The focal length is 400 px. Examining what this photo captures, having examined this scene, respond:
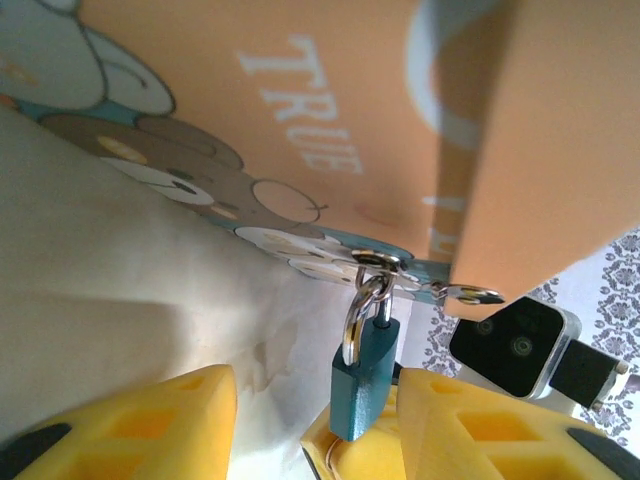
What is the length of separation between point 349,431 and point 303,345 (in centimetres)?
8.2

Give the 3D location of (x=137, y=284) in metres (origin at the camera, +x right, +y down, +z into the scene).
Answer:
(-0.036, 0.008, 0.080)

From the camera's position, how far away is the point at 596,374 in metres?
0.153

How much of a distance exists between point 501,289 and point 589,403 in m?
0.113

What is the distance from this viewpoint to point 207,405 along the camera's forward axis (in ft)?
0.235

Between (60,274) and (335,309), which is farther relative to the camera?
(335,309)

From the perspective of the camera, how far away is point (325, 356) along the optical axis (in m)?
0.223

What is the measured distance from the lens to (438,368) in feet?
2.406

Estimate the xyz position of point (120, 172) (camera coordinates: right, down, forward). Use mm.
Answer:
(-35, -13, 70)

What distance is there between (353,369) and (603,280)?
770 mm

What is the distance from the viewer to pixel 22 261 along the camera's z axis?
57 millimetres

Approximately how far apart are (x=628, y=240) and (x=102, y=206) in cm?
84.7

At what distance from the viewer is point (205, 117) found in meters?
0.041

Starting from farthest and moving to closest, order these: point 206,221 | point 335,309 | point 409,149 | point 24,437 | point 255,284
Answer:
point 335,309 → point 255,284 → point 206,221 → point 24,437 → point 409,149

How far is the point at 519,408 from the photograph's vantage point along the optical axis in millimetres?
70

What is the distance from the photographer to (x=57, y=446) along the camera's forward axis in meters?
0.058

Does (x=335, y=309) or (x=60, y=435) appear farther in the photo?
(x=335, y=309)

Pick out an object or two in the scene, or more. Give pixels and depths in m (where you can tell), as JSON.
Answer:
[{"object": "metal hasp", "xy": [385, 262]}, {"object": "padlock", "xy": [365, 373], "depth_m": 0.093}]
